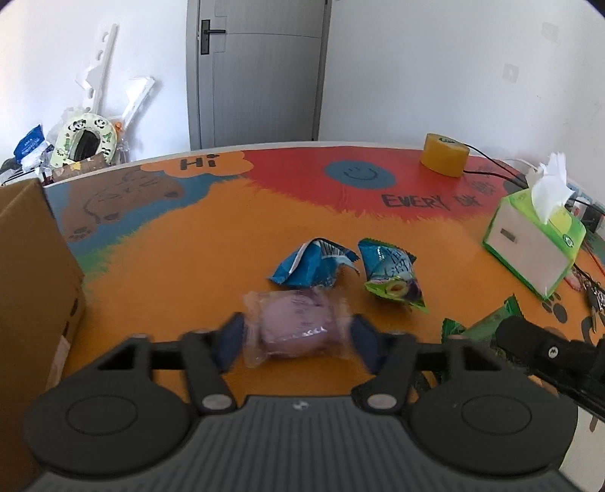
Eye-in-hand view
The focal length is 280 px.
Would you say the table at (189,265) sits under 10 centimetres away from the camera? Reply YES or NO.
NO
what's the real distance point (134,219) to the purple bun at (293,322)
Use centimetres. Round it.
about 20 centimetres
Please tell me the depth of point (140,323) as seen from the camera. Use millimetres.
about 152 millimetres
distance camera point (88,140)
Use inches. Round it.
about 42 inches
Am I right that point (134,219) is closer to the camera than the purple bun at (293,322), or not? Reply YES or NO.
NO
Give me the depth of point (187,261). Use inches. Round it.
about 8 inches
